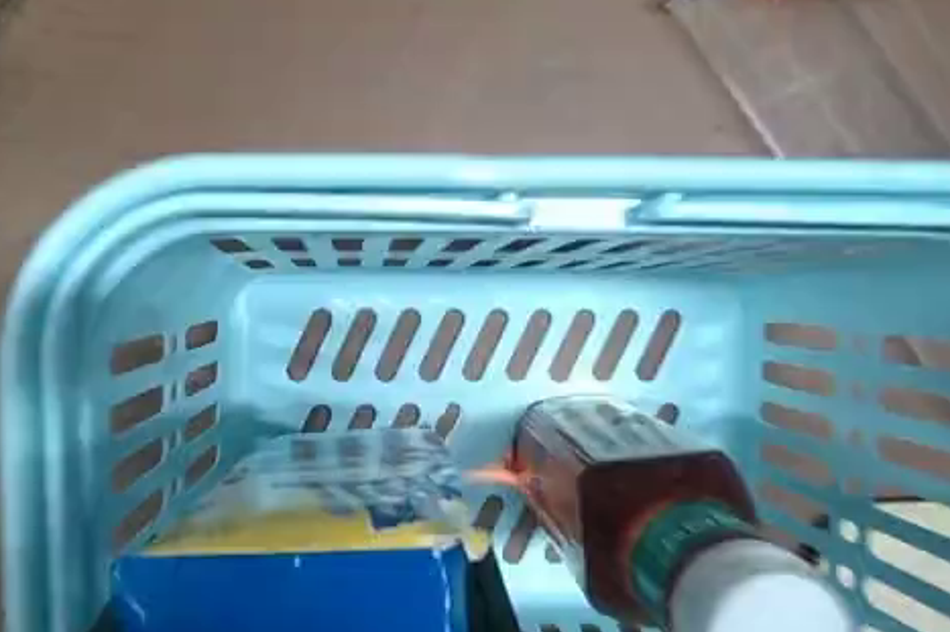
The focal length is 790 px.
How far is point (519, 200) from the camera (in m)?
0.22
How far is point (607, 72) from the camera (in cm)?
38.7
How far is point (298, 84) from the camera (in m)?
0.38
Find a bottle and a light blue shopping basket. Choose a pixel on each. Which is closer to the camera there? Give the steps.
Bottle: at (645, 509), depth ~ 25.6 cm
Light blue shopping basket: at (814, 313), depth ~ 33.3 cm
Comparison: 25.6 < 33.3
Closer to the camera: bottle
